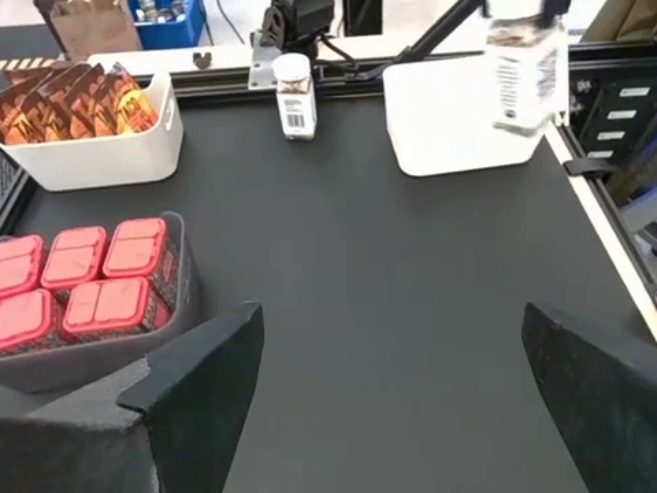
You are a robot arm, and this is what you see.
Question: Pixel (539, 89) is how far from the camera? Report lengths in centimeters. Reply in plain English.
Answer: In this image, the depth of pixel (539, 89) is roughly 31.1 cm.

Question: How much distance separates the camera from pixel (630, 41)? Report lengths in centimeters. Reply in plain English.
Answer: The camera sees pixel (630, 41) at a depth of 72.8 cm.

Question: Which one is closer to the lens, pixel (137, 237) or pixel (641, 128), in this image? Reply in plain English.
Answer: Checking pixel (137, 237) against pixel (641, 128), the one with less depth is pixel (137, 237).

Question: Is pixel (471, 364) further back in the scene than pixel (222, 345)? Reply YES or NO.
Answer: YES

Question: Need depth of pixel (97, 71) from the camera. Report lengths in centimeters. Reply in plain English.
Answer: In this image, the depth of pixel (97, 71) is roughly 55.5 cm.

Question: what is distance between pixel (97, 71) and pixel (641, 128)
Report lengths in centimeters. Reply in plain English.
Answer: The direct distance between pixel (97, 71) and pixel (641, 128) works out to 86.8 cm.

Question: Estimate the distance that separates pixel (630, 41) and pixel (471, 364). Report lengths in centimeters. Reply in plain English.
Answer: The vector from pixel (630, 41) to pixel (471, 364) has a length of 67.6 cm.

